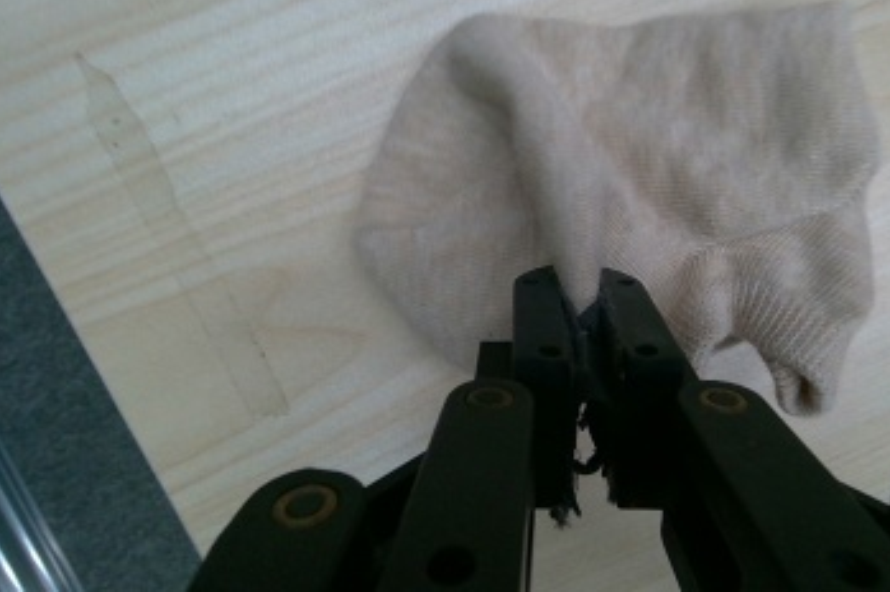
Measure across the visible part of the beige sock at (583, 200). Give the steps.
Physical size ≈ 10.6 cm
Endpoints: (362, 193), (866, 211)
Size in the image = √((866 − 362)² + (211 − 193)²) = 504 px
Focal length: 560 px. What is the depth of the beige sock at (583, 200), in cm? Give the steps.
Distance from the camera = focal length × physical size ÷ size in the image = 560 × 10.6 ÷ 504 = 11.8 cm
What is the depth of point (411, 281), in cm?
11.8
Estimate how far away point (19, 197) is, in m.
0.13
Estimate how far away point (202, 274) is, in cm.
13.0
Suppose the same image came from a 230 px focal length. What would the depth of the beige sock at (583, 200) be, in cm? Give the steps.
Distance from the camera = focal length × physical size ÷ size in the image = 230 × 10.6 ÷ 504 = 4.8 cm
